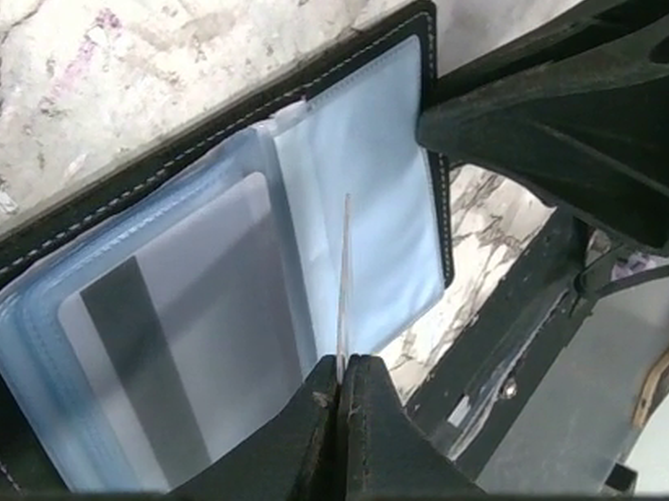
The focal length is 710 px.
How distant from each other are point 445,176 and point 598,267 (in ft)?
0.680

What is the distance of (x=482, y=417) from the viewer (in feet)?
1.167

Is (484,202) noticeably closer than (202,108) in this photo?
No

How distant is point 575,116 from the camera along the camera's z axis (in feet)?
0.598

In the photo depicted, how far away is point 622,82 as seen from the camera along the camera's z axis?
160 millimetres

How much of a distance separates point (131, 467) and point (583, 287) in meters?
0.310

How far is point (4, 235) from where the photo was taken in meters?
0.130

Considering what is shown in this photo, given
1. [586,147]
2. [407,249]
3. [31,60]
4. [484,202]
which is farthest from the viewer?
[484,202]

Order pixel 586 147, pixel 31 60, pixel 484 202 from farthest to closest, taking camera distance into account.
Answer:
pixel 484 202, pixel 586 147, pixel 31 60

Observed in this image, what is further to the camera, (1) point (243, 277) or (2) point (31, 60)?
(1) point (243, 277)

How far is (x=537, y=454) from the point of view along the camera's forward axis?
480 mm

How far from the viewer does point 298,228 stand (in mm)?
177

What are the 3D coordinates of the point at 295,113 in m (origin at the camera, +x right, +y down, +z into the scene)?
(-0.009, -0.032, 0.167)

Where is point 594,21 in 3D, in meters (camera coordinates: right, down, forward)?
(0.066, -0.058, 0.177)

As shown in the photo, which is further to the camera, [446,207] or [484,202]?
[484,202]

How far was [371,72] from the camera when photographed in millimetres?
187

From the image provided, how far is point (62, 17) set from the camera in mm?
125

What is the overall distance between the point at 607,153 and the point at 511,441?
279 millimetres

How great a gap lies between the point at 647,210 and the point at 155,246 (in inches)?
5.23

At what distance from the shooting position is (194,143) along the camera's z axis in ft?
0.495

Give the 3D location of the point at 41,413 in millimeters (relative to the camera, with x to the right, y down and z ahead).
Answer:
(-55, 31, 135)

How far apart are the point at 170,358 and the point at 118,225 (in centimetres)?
3.6

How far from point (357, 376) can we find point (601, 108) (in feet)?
0.332
